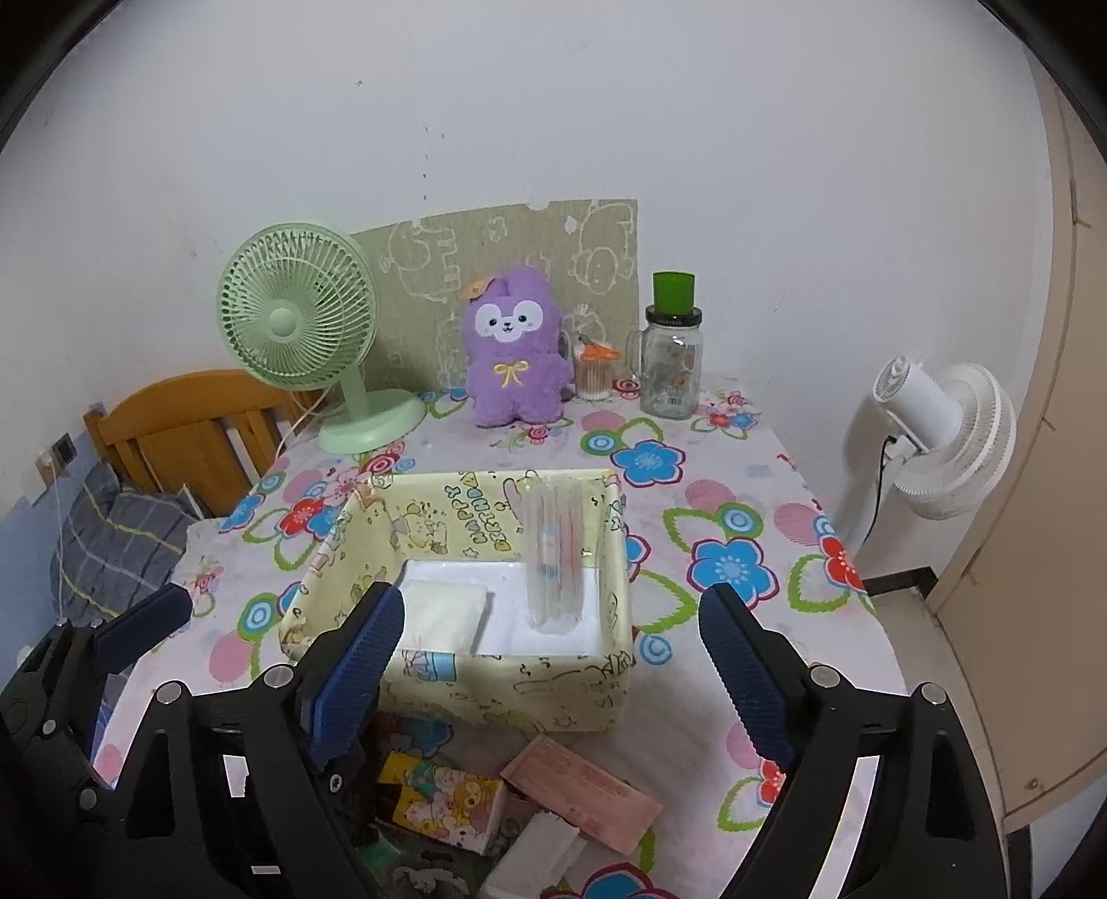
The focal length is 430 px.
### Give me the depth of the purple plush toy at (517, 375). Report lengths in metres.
Depth: 0.528 metres.

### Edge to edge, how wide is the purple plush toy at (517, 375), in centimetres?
Roughly 12.3 centimetres.

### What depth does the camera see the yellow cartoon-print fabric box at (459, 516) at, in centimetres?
Its depth is about 32.0 centimetres.

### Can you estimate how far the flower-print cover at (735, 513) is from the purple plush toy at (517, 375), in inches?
12.2 inches or so.

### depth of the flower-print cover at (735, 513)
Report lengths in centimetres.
Maybe 38.7 centimetres.

